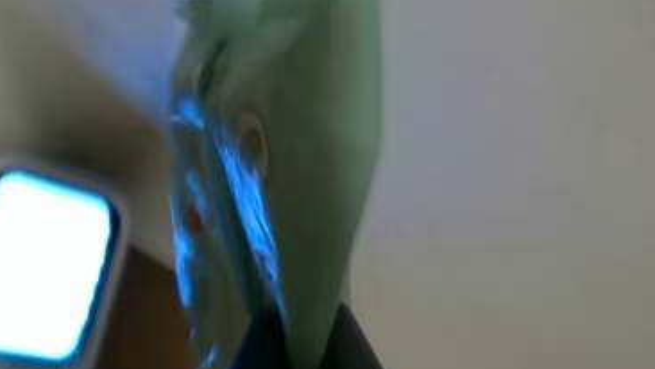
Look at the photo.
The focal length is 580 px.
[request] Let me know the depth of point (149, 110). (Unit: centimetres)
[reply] Roughly 31 centimetres.
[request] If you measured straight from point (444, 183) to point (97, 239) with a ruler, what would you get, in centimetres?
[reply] Roughly 19 centimetres.
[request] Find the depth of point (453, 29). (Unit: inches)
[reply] Roughly 12 inches.
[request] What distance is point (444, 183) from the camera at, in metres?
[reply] Roughly 0.34 metres.
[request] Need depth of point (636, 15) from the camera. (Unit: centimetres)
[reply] Roughly 31 centimetres.
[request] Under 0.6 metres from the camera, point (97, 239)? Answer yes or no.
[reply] Yes.
